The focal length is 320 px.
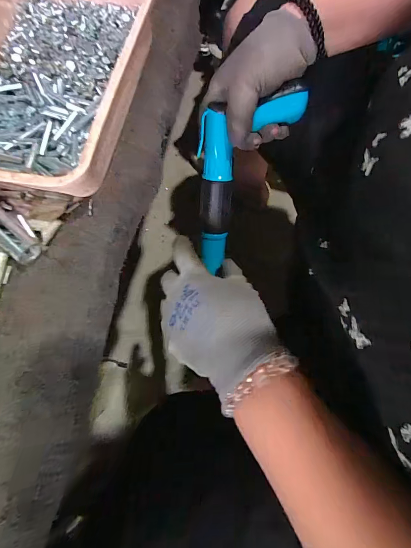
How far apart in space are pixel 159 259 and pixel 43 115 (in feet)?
2.008

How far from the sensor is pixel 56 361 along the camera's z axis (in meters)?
0.229

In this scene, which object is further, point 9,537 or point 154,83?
point 154,83

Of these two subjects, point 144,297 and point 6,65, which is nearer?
point 6,65

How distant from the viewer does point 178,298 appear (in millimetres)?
299

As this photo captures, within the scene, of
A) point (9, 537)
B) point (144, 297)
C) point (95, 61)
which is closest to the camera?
point (9, 537)

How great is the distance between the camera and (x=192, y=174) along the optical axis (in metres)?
0.848

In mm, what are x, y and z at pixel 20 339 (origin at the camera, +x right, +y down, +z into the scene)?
(-121, 36, 231)

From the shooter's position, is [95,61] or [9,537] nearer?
[9,537]

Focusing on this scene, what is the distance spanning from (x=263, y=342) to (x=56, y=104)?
24.4 cm

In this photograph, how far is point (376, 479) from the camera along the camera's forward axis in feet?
0.786

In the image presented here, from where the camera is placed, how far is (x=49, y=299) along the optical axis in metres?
0.236

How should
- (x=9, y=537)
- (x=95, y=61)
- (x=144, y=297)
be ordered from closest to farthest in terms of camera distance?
1. (x=9, y=537)
2. (x=95, y=61)
3. (x=144, y=297)

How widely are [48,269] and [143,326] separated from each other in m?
0.599

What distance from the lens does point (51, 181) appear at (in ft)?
0.654

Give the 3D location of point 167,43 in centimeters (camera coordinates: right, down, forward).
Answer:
(-3.6, -22.1, 26.1)

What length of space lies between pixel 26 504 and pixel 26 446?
2.8 centimetres

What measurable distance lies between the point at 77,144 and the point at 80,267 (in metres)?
0.091

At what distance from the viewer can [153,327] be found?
2.685ft

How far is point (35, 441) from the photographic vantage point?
223mm

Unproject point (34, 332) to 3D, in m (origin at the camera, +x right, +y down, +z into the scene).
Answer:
(-0.113, 0.033, 0.232)

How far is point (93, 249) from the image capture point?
0.778 feet

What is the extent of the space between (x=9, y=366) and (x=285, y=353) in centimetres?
18.8
